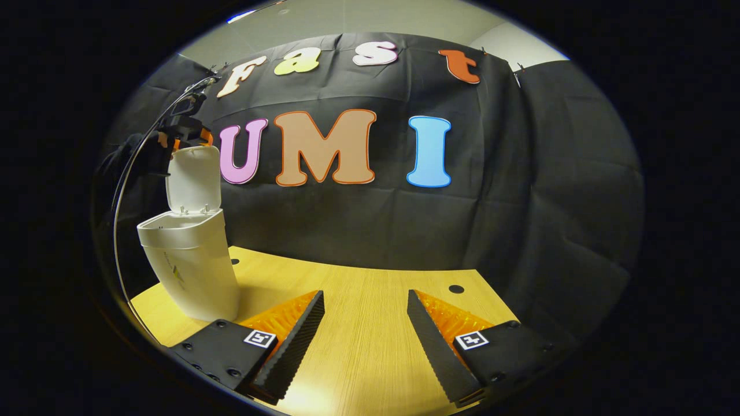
Distance from the spot at pixel (388,166) to the spot at pixel (227,166) in cm?

approximately 67.9 cm

Give me the depth of the spot at pixel (388,166). (Unit: cm)

approximately 60.6 cm

the spot at pixel (484,283) further from lens than the spot at pixel (449,273)
Reply YES or NO.

NO

How far off is the spot at pixel (484,332) from whoever took this picture in cm?

approximately 6.7 cm

Distance, the spot at pixel (329,84) to the spot at pixel (484,283) in cm?

approximately 102.0 cm

I'd like the distance from the camera to the spot at pixel (227,166). (Unit: cm)

approximately 62.7 cm

what depth is the spot at pixel (251,115) at
(Unit: cm)

approximately 56.2 cm

Depth of the spot at pixel (329,84) from the viewer in cm?

approximately 52.8 cm

